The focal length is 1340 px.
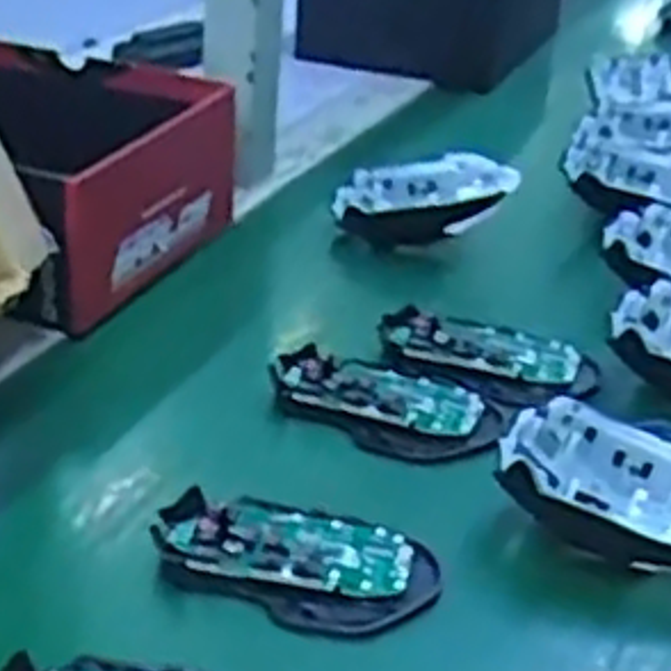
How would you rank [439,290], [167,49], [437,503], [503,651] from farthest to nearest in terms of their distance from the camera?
[167,49], [439,290], [437,503], [503,651]

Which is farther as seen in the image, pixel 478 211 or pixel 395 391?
pixel 478 211

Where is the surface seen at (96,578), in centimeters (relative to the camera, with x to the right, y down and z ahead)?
(-9.9, 10.0, 54.5)

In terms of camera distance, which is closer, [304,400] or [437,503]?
[437,503]

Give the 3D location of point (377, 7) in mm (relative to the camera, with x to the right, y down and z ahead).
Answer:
(35, -278, 1163)

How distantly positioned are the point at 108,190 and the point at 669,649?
0.36 m

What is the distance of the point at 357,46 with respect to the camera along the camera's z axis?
3.945ft

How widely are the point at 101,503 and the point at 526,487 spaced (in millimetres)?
186

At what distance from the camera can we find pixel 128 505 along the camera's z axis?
58.1cm

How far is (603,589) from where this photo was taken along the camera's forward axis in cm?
56.9

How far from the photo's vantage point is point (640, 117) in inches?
40.40

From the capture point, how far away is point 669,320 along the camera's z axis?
72.6cm

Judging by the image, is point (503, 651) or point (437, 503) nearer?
point (503, 651)

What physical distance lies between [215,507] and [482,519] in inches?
4.68

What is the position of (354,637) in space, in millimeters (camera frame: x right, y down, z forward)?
(8, 119, 522)

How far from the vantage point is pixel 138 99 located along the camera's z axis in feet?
2.78

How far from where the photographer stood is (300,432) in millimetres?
655

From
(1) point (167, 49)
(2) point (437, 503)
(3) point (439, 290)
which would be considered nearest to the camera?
(2) point (437, 503)

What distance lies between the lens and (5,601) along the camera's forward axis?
55.3 cm

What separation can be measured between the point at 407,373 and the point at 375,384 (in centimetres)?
2.7

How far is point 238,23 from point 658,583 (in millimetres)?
478

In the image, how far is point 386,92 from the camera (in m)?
1.14

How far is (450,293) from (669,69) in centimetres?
41.7
